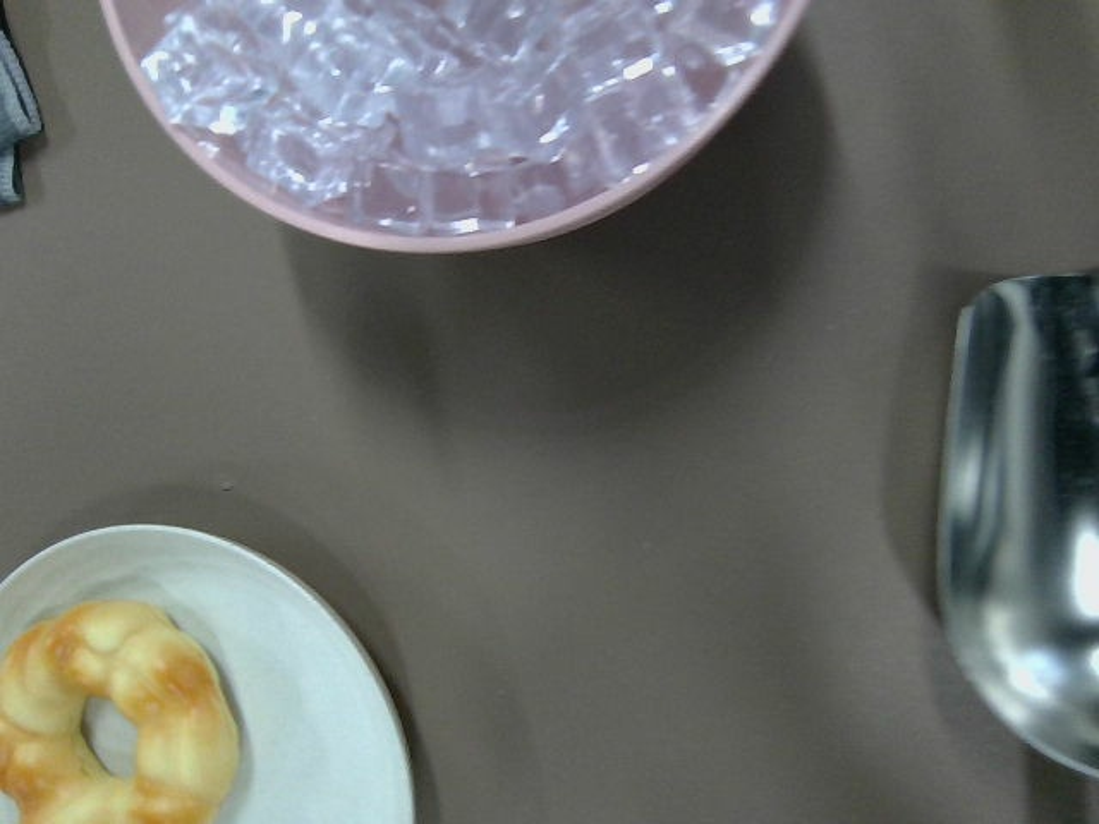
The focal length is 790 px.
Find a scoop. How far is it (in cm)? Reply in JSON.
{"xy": [1020, 467], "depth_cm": 24.1}
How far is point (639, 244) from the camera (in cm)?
28.8
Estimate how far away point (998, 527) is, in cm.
24.3
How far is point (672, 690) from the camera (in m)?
0.290
